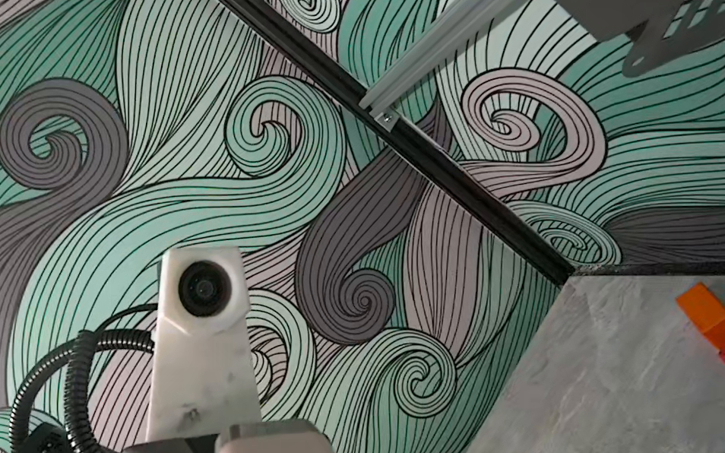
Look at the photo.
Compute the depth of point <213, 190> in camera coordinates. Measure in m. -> Roughly 0.73 m.
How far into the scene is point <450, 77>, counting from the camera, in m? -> Close to 0.68 m.
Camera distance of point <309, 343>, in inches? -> The depth is 30 in.
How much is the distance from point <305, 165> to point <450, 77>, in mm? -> About 229 mm.
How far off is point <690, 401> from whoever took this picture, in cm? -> 55 cm or so.
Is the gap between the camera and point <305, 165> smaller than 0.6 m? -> nope
